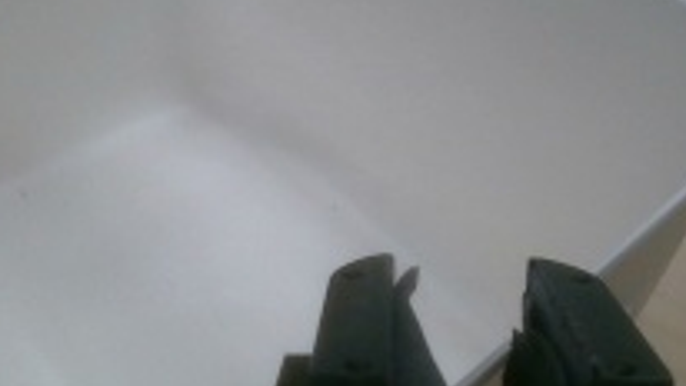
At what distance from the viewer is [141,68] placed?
0.352 metres

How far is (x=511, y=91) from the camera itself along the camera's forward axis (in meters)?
0.246

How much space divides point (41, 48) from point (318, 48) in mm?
116

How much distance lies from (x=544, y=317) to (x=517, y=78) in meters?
0.166

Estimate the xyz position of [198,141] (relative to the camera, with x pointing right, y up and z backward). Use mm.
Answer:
(-67, 23, -348)

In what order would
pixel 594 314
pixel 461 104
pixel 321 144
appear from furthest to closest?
1. pixel 321 144
2. pixel 461 104
3. pixel 594 314

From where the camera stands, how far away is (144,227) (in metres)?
0.313

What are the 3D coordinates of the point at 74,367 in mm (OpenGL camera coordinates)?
(-98, -65, -268)

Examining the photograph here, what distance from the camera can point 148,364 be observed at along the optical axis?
0.879 ft

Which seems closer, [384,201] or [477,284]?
[477,284]

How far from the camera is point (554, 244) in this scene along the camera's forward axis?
9.75 inches

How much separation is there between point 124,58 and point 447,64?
0.522 ft

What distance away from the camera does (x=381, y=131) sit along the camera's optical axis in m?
0.306

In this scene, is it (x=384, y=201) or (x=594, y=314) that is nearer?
(x=594, y=314)

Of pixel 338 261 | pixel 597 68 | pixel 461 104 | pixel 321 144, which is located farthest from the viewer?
pixel 321 144

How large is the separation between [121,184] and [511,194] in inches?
6.81

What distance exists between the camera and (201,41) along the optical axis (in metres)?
0.350

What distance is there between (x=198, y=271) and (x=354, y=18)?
0.119m

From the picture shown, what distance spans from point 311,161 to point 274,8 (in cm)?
6.9

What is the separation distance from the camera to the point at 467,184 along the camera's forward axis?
276 millimetres

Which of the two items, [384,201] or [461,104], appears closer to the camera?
[461,104]

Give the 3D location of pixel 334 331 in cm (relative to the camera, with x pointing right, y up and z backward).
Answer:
(-0.1, -1.6, -8.2)

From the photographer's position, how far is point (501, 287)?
0.272 metres
